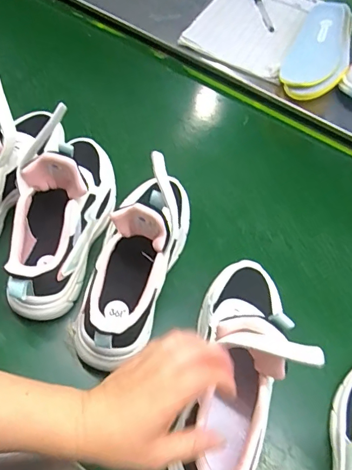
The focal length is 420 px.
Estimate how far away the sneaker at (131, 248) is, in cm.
45.0
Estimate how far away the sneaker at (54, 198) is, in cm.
48.4
